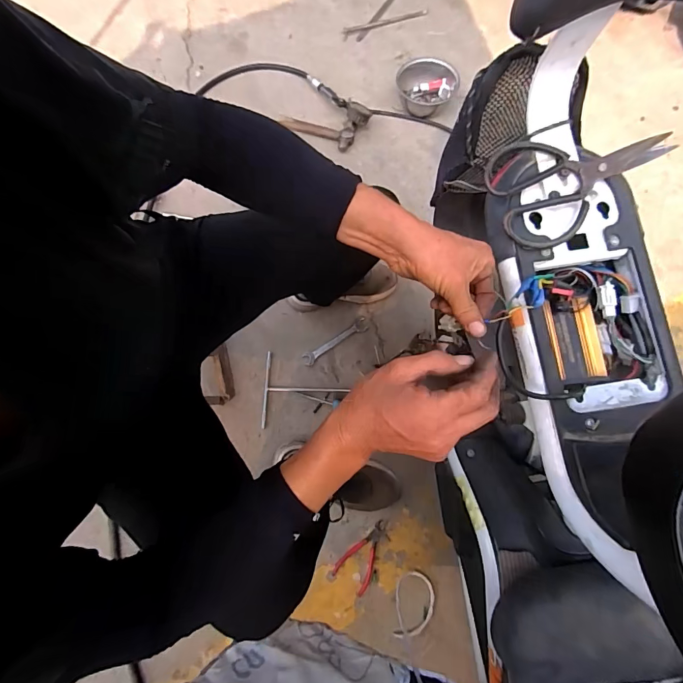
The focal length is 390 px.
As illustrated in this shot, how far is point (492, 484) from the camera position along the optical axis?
574 millimetres

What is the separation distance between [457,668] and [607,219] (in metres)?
0.87

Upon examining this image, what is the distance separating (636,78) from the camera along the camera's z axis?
1.22 metres

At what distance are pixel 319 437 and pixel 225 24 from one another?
147.5cm

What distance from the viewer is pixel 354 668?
0.57m

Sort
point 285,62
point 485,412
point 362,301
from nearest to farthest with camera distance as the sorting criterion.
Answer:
point 485,412
point 362,301
point 285,62

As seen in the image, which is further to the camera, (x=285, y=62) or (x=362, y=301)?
(x=285, y=62)

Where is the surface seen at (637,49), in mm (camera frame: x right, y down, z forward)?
(946, -933, 1244)

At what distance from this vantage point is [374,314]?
3.365ft

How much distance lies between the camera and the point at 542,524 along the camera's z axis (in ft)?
1.70

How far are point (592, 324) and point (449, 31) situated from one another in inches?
53.11

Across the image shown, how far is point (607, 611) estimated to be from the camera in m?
0.45

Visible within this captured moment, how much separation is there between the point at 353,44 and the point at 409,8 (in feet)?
0.86

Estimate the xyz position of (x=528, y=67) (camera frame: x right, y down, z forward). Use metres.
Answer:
(0.229, -0.335, 0.476)

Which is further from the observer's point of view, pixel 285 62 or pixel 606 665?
pixel 285 62

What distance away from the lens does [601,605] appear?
17.48 inches

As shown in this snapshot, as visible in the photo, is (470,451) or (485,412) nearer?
(485,412)

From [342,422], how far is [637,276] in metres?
0.38

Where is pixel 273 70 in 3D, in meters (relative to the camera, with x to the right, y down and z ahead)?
(-0.216, -0.859, 1.227)

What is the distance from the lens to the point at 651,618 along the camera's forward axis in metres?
0.45

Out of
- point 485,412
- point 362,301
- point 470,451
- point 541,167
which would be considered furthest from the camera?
point 362,301

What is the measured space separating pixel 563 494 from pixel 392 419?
229 mm

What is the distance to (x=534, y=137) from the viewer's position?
44.7cm
